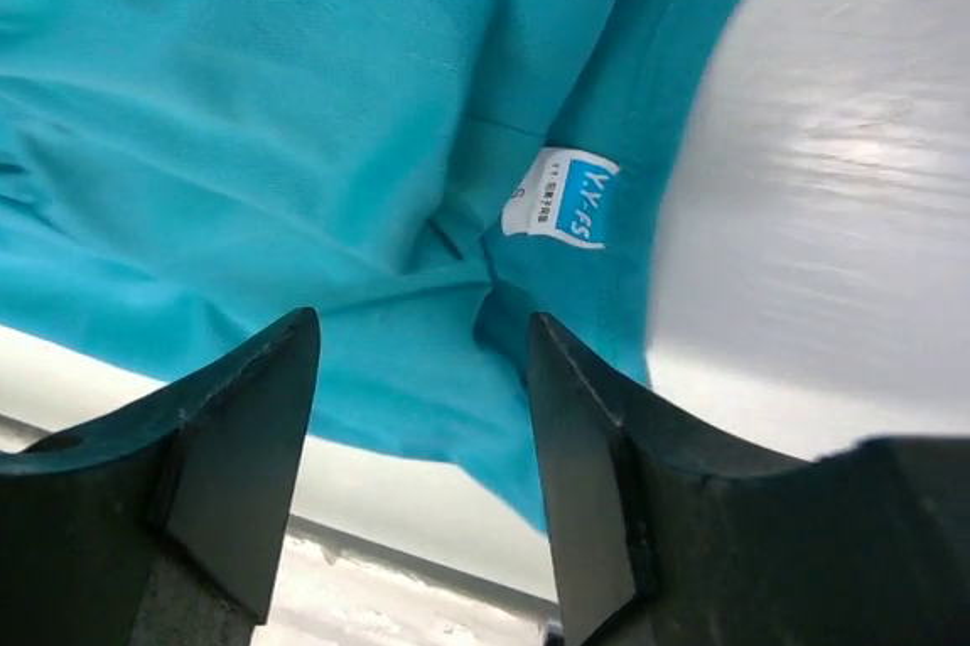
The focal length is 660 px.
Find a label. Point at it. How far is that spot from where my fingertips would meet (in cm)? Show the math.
Where the fingertips would meet: pixel (419, 326), depth ≈ 14.9 cm
Label: pixel (562, 199), depth ≈ 16.8 cm
Ahead = object depth - fingertip depth = 16.8 - 14.9 = 1.9 cm
Right of the fingertips ≈ 3.5 cm
Down from the fingertips ≈ -3.0 cm
Straight-line distance = sqrt(ahead^2 + right^2 + down^2) = sqrt(1.9^2 + 3.5^2 + (-3.0)^2) = 5.0 cm
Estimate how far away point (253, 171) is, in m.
0.17
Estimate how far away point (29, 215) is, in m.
0.23
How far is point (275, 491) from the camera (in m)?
0.12
